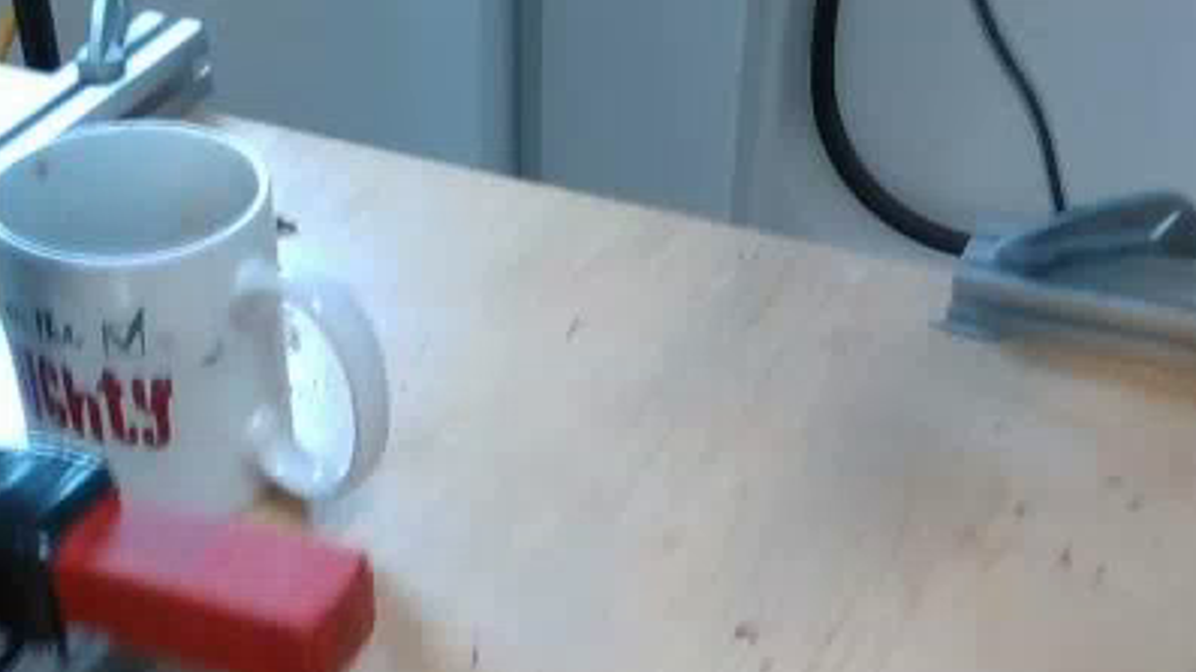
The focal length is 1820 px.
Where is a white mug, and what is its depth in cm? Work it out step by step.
Pixel: (131, 230)
Opposite edges: (15, 358), (334, 282)
Size in the image = √((334 - 15)² + (358 - 282)²) = 328 px
True size ≈ 9.7 cm
Distance = focal length × true size / size in the image = 1820 × 9.7 / 328 = 53.8 cm
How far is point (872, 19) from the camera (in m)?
1.386
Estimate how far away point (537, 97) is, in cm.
143.2
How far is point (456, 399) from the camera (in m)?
0.604
